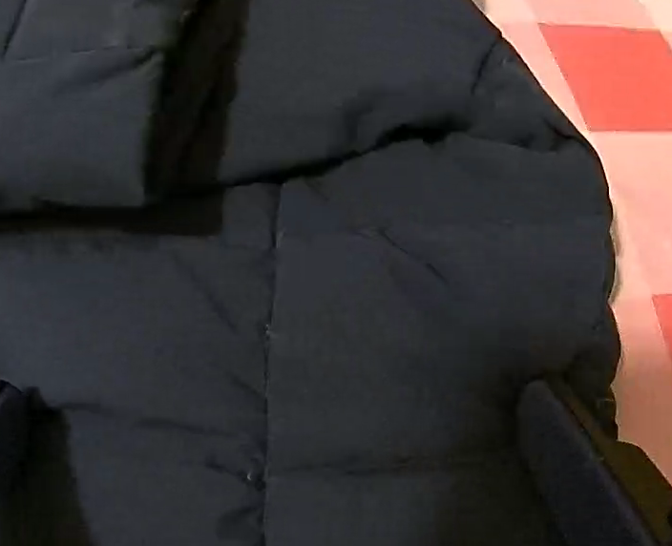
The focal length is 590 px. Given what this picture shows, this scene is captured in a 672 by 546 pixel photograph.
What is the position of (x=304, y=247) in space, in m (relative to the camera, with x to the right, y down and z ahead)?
(-0.006, -0.005, 0.122)

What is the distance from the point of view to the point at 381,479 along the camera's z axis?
99 millimetres

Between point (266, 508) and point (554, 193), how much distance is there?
0.289 ft

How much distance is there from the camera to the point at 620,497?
0.246ft

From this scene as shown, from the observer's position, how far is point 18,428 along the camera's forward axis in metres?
0.097

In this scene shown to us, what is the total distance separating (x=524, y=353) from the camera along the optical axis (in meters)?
0.110

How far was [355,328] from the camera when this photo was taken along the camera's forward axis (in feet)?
0.372

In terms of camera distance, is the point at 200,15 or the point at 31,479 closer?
the point at 31,479

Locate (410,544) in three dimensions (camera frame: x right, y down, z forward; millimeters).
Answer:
(14, 47, 93)

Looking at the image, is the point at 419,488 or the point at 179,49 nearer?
the point at 419,488

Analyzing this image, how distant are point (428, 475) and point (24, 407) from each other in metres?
0.076

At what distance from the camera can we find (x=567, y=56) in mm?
189

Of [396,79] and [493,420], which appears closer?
[493,420]

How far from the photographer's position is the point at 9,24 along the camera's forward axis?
11.3 cm

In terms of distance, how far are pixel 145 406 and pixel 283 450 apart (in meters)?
0.027

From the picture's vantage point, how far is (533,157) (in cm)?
12.8
